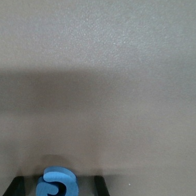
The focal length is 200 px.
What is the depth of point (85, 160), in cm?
14.8
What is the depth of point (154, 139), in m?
0.145
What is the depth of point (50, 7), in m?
0.123
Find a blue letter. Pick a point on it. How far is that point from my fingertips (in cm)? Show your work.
Where the fingertips would meet: at (59, 187), depth ≈ 16.4 cm
Blue letter: at (56, 187), depth ≈ 14.5 cm
Ahead = object depth - fingertip depth = 14.5 - 16.4 = -1.9 cm
Right of the fingertips ≈ -0.1 cm
Down from the fingertips ≈ -0.6 cm
Total distance = sqrt(ahead^2 + right^2 + down^2) = sqrt((-1.9)^2 + (-0.1)^2 + (-0.6)^2) = 2.0 cm
